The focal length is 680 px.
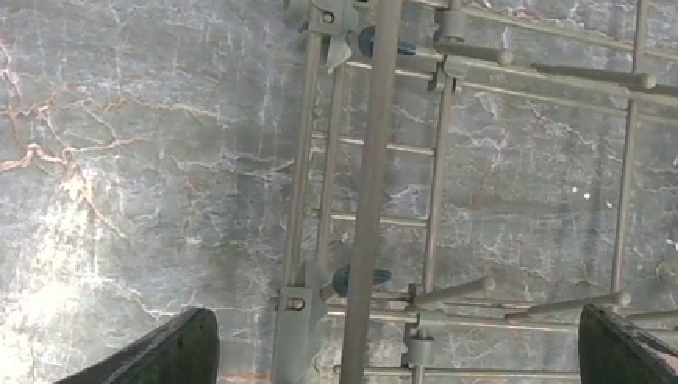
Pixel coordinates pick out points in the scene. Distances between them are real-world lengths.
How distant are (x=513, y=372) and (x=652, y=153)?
0.131 metres

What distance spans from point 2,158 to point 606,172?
26.2 cm

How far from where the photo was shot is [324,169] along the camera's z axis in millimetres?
290

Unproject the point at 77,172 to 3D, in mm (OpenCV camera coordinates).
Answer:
(-99, -7, 268)

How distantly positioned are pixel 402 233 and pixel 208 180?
8.5 cm

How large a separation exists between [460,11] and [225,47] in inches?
4.07

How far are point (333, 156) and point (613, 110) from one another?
0.143 meters

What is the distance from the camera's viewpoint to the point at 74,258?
0.875 feet

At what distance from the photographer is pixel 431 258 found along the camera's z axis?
0.298m

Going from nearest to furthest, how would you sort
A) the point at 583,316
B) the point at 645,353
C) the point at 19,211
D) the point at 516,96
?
the point at 645,353
the point at 583,316
the point at 19,211
the point at 516,96

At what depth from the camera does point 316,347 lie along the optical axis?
208mm

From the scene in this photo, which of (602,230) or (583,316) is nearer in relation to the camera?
(583,316)

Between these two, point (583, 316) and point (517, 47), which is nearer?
point (583, 316)

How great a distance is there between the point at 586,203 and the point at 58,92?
0.235 meters

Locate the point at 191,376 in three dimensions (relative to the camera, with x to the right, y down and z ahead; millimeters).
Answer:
(-28, 35, 128)

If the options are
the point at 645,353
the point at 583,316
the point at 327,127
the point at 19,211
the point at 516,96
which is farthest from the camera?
the point at 516,96

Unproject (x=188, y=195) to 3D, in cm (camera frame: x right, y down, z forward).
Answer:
(-5.9, 0.2, 27.7)

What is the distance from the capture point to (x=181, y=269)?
0.276 metres

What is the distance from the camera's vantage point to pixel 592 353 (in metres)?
0.129

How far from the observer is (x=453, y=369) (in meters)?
0.301

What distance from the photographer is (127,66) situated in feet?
0.894

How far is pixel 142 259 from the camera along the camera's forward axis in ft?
0.893

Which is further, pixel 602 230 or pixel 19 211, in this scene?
pixel 602 230
